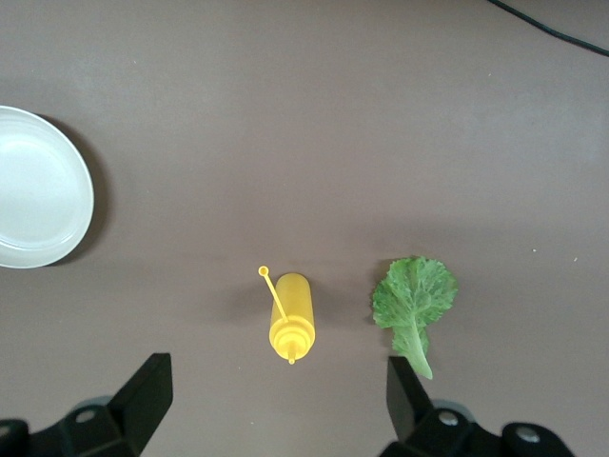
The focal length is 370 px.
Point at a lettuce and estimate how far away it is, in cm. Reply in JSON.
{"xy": [414, 300], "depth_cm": 50.3}
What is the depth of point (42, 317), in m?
0.51
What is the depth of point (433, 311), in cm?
51.5
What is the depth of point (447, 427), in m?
0.10
